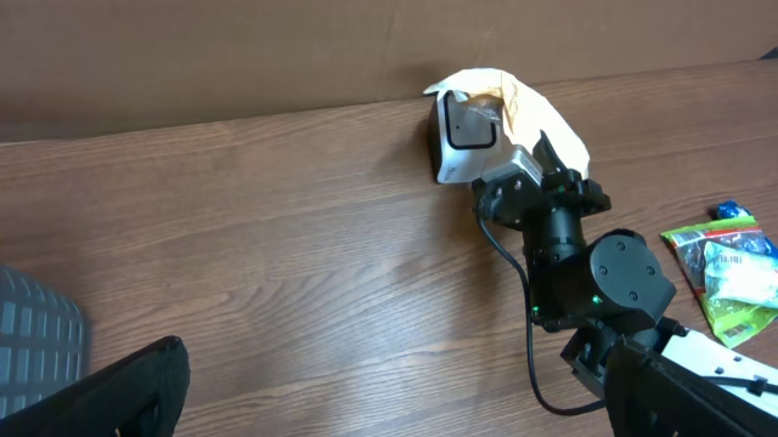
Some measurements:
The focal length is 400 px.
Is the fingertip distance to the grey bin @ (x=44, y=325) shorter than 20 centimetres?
Nope
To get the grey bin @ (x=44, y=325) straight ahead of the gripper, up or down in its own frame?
Down
